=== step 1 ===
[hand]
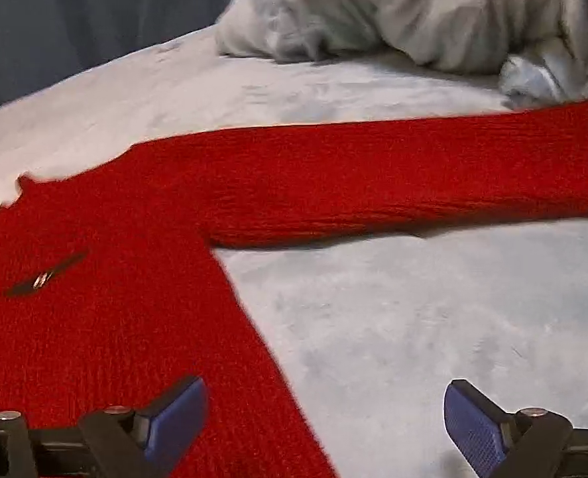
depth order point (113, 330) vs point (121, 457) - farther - point (113, 330)
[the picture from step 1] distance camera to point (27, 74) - 1.15 metres
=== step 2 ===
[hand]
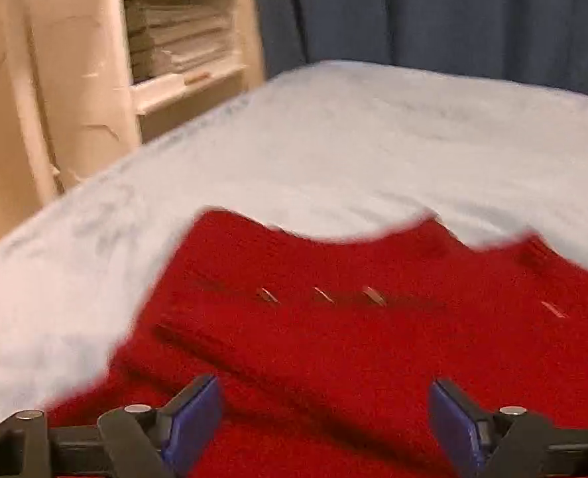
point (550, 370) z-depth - 0.27 metres
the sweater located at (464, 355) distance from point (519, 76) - 1.02 metres
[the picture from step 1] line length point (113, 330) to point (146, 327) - 0.02 metres
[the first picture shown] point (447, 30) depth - 0.50 metres
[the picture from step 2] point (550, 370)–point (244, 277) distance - 0.23 metres
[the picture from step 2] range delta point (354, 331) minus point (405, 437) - 0.08 metres
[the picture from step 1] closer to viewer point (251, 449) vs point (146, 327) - point (251, 449)
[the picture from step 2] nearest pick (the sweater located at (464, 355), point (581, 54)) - the sweater located at (464, 355)
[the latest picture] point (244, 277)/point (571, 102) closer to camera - point (244, 277)
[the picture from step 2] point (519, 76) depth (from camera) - 1.09 metres
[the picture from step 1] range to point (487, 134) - 0.38 metres
